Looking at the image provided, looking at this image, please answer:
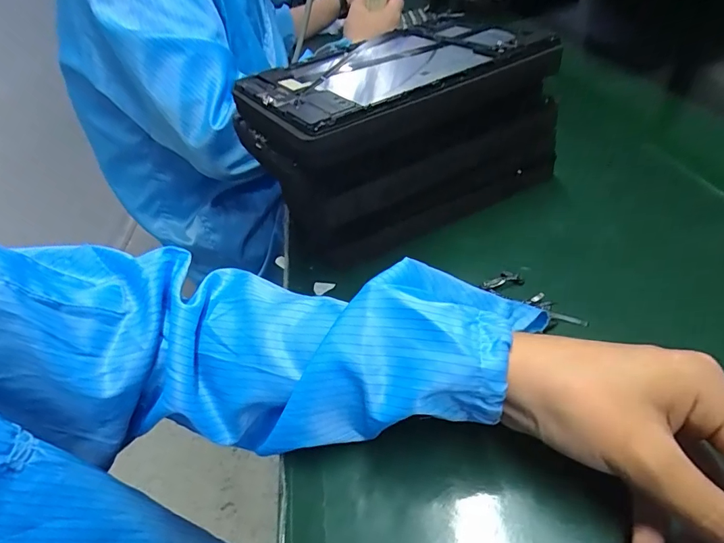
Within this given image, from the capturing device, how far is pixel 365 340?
22.7cm

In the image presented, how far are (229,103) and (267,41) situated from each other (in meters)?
0.28

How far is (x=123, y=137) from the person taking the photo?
65.9 cm

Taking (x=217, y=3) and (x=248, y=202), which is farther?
(x=248, y=202)

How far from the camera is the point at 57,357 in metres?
0.23

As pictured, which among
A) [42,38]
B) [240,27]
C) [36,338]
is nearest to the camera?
[36,338]

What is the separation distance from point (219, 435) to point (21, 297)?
0.439 feet

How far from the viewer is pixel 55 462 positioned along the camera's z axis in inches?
9.00

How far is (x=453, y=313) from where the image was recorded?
0.23m

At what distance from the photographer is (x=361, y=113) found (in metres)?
0.30

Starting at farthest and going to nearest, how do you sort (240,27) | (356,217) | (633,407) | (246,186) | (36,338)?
(246,186), (240,27), (356,217), (36,338), (633,407)

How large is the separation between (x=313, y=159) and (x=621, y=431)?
0.781ft

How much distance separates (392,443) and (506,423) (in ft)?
0.24

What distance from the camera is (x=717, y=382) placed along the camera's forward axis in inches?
7.35

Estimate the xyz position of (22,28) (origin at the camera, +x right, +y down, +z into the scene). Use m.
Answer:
(-1.056, -0.755, 1.367)

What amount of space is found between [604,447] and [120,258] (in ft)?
0.95

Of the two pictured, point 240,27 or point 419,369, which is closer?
point 419,369

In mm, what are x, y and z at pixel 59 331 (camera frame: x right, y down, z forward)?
(-164, 33, 239)

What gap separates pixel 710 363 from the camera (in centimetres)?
19.2

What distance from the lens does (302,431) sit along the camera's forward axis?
0.24m

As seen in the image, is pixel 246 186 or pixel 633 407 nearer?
pixel 633 407

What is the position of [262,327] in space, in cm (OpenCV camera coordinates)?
(-5.9, 3.3, 26.0)

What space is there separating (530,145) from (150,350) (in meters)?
0.37
